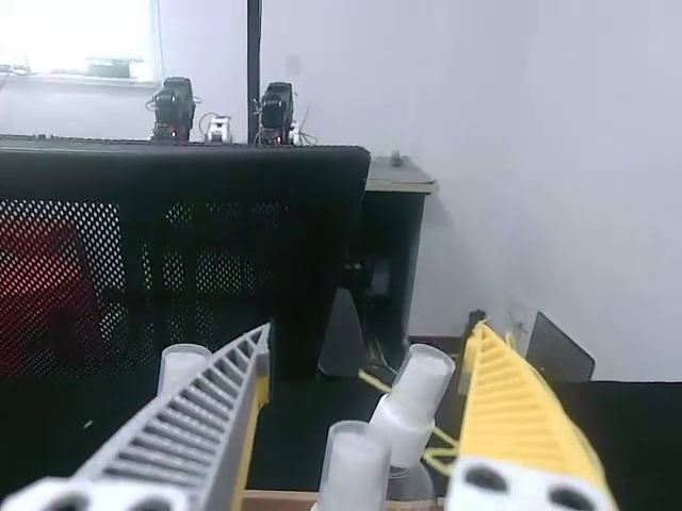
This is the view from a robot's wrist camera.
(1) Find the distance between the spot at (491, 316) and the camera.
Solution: 1.69 m.
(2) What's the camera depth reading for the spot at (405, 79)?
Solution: 1.53 m.
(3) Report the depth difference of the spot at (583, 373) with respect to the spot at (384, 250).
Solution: -0.43 m.
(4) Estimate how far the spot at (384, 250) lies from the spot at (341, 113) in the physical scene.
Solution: 0.47 m.
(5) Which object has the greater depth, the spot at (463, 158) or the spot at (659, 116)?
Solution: The spot at (463, 158).
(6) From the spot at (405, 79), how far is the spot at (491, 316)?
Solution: 0.85 m.
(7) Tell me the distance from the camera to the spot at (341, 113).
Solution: 1.57 m.
